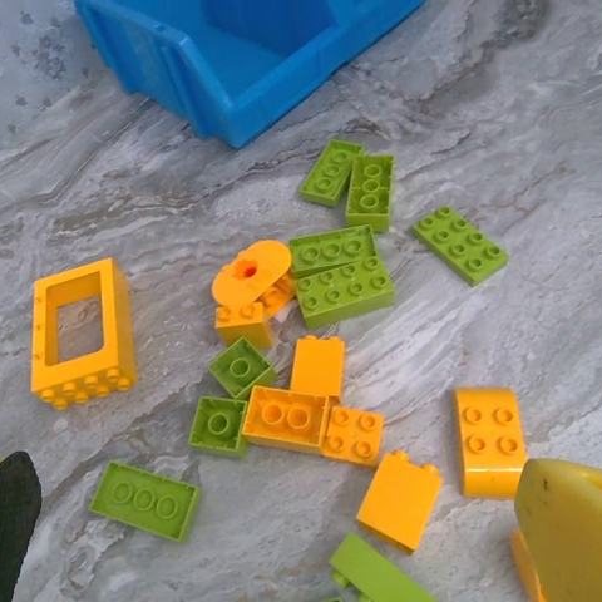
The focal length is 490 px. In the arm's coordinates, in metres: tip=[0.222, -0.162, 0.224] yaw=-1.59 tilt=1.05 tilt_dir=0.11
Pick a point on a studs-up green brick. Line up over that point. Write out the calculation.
Studs-up green brick: pixel (447, 232)
Where the gripper would land: (354, 574)
Gap right in the image ~ 0.085 m
Gap up in the image ~ 0.215 m
Image right, in the arm's axes = (cos(yaw), sin(yaw)) = (cos(-1.59), sin(-1.59)) = (-0.019, -1.000)
Image up, in the arm's axes = (-sin(yaw), cos(yaw)) = (1.000, -0.019)
Move = gap right * image right + gap up * image up = 0.085 * (-0.019, -1.000) + 0.215 * (1.000, -0.019) = (0.213, -0.089) m
Target = tip + move = (0.222, -0.162) + (0.213, -0.089) = (0.435, -0.251) m
Distance to move = sqrt(0.213**2 + (-0.089)**2) = 0.231 m
Lined up before moving (within 0.02 m)? 0.231 >= 0.02, so no
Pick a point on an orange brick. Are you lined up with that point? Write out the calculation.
Orange brick: pixel (401, 494)
Where the gripper would land: (354, 574)
Gap right in the image ~ 0.028 m
Gap up in the image ~ 0.036 m
Image right, in the arm's axes = (cos(yaw), sin(yaw)) = (cos(-1.59), sin(-1.59)) = (-0.019, -1.000)
Image up, in the arm's axes = (-sin(yaw), cos(yaw)) = (1.000, -0.019)
Move = gap right * image right + gap up * image up = 0.028 * (-0.019, -1.000) + 0.036 * (1.000, -0.019) = (0.035, -0.029) m
Target = tip + move = (0.222, -0.162) + (0.035, -0.029) = (0.257, -0.191) m
Distance to move = sqrt(0.035**2 + (-0.029)**2) = 0.045 m
Lined up (within 0.02 m)? 0.045 >= 0.02, so no
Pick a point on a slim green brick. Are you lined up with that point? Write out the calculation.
Slim green brick: pixel (324, 187)
Where the gripper would land: (354, 574)
Gap right in the image ~ 0.001 m
Gap up in the image ~ 0.282 m
Image right, in the arm's axes = (cos(yaw), sin(yaw)) = (cos(-1.59), sin(-1.59)) = (-0.019, -1.000)
Image up, in the arm's axes = (-sin(yaw), cos(yaw)) = (1.000, -0.019)
Move = gap right * image right + gap up * image up = 0.001 * (-0.019, -1.000) + 0.282 * (1.000, -0.019) = (0.282, -0.006) m
Target = tip + move = (0.222, -0.162) + (0.282, -0.006) = (0.504, -0.168) m
Distance to move = sqrt(0.282**2 + (-0.006)**2) = 0.282 m
Lined up (within 0.02 m)? 0.282 >= 0.02, so no
